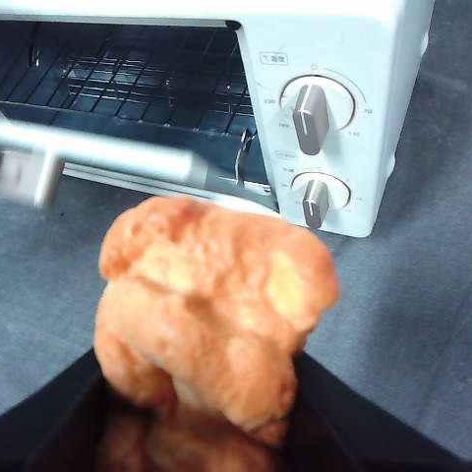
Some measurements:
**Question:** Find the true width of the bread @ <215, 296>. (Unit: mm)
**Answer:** Roughly 45 millimeters.

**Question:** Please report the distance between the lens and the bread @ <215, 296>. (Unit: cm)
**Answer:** Maybe 9.3 centimeters.

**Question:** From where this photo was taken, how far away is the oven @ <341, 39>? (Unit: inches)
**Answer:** Around 7.2 inches.

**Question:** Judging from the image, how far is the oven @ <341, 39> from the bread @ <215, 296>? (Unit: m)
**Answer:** I get 0.141 meters.

